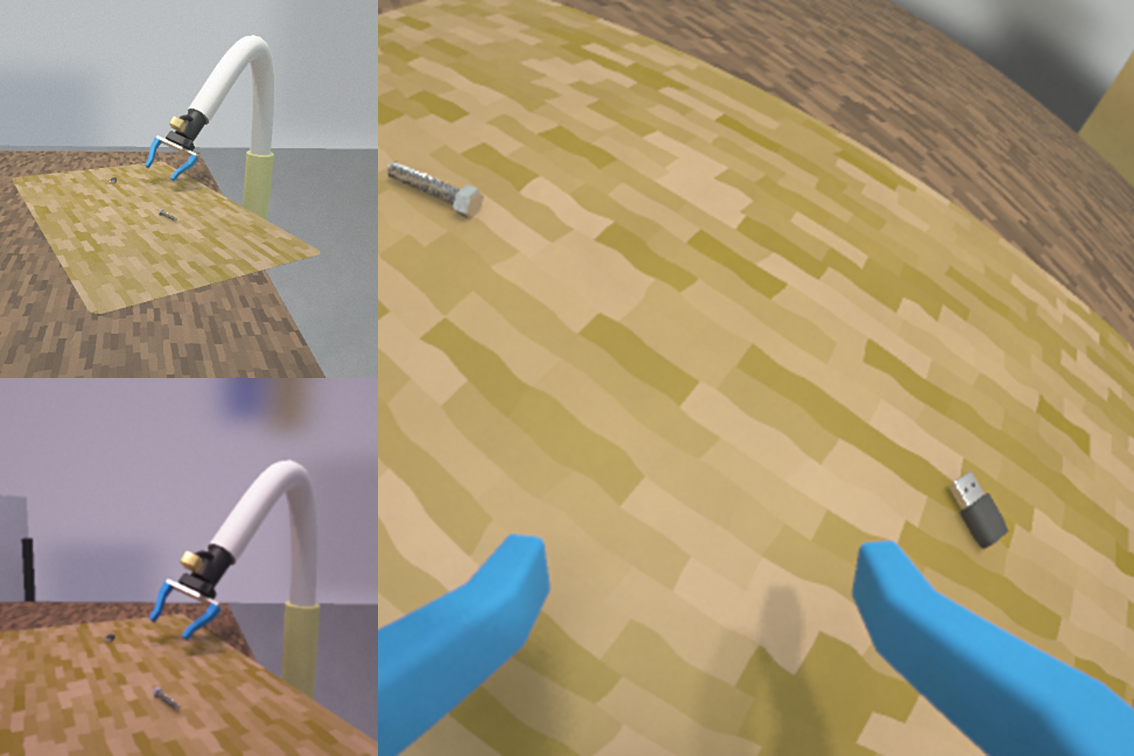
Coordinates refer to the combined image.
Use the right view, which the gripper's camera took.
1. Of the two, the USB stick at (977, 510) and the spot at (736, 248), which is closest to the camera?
The USB stick at (977, 510) is nearer the lens.
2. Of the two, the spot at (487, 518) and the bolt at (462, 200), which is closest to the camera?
The spot at (487, 518) is nearer the lens.
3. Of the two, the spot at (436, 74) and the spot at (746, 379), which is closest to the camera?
The spot at (746, 379) is nearer the lens.
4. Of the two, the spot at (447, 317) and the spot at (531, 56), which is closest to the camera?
The spot at (447, 317) is nearer the lens.
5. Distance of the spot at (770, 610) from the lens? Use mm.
151 mm, roughly.
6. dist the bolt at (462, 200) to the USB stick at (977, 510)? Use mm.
It's about 249 mm.
